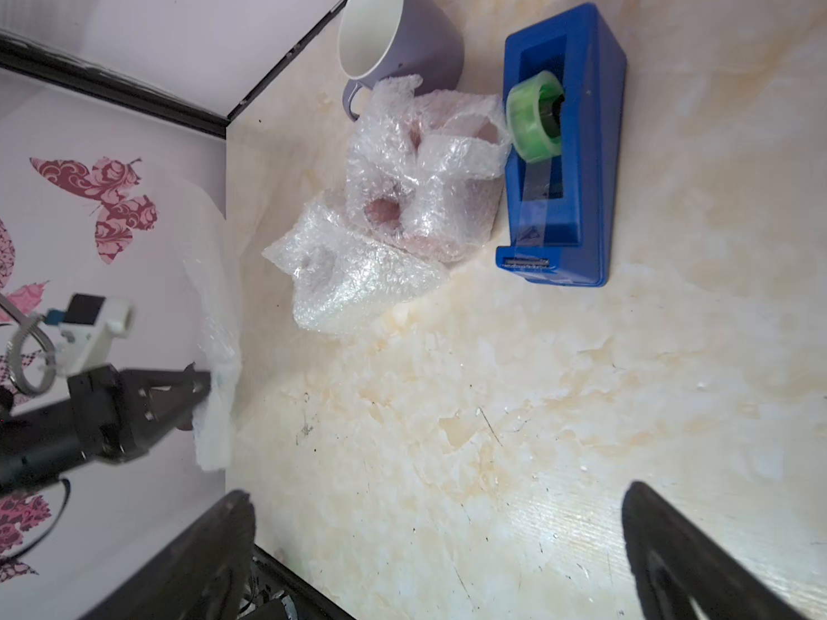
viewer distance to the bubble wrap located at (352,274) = 318 mm
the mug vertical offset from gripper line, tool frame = up 126 mm
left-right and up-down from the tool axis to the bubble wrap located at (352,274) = left 75 mm, down 39 mm
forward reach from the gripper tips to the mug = 282 mm
